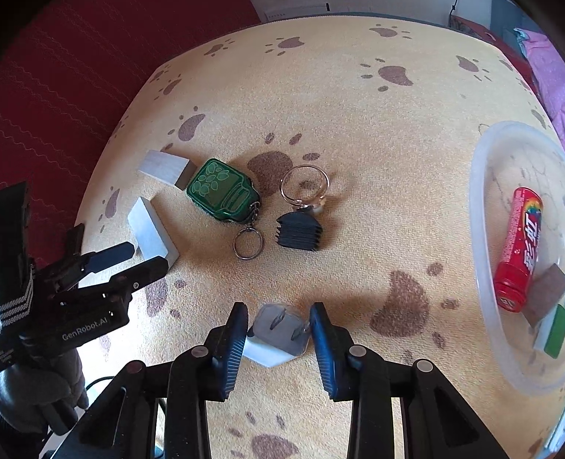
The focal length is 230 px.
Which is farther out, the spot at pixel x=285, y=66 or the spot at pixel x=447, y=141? The spot at pixel x=285, y=66
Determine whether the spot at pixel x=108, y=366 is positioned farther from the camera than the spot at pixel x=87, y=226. No
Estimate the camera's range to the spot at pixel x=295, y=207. Roughly 160 millimetres
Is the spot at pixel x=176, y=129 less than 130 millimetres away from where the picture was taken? No
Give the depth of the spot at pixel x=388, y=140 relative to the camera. Roughly 165 millimetres
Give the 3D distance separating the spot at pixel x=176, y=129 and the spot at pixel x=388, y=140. Roughly 249 millimetres
